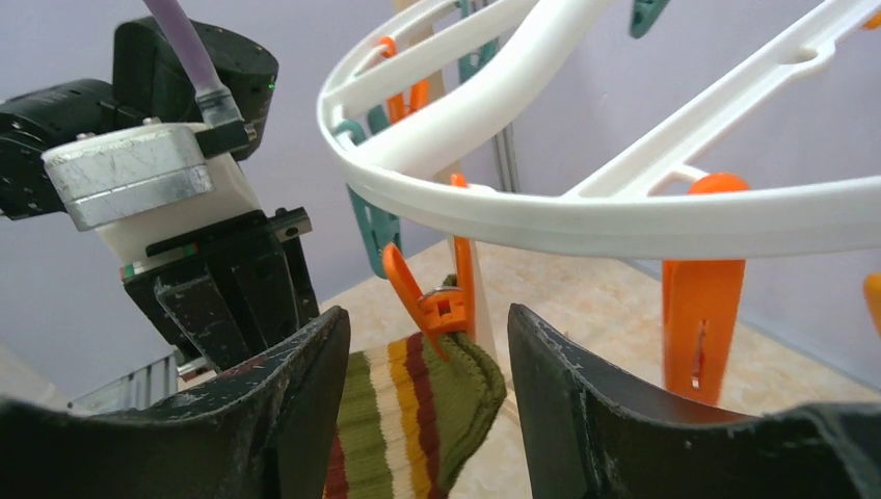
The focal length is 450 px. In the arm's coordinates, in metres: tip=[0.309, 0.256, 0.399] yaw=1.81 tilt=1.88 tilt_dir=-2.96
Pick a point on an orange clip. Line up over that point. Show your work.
Orange clip: at (701, 283)
Where the gripper would land: (447, 389)
Gap right in the image ≈ 0.075 m
Gap up in the image ≈ -0.023 m (as if seen from straight overhead; perspective puts the point's pixel above the landing spot)
Image right, in the arm's axes = (cos(yaw), sin(yaw)) = (cos(1.81), sin(1.81)) = (-0.237, 0.972)
Image up, in the arm's axes = (-sin(yaw), cos(yaw)) = (-0.972, -0.237)
Move = gap right × image right + gap up × image up = 0.075 × (-0.237, 0.972) + (-0.023) × (-0.972, -0.237) = (0.005, 0.078) m
Target = tip + move = (0.309, 0.256) + (0.005, 0.078) = (0.314, 0.334) m
Distance to move = √(0.005² + 0.078²) = 0.078 m
Lined up to begin with (within 0.02 m)? 0.078 ≥ 0.02, so no
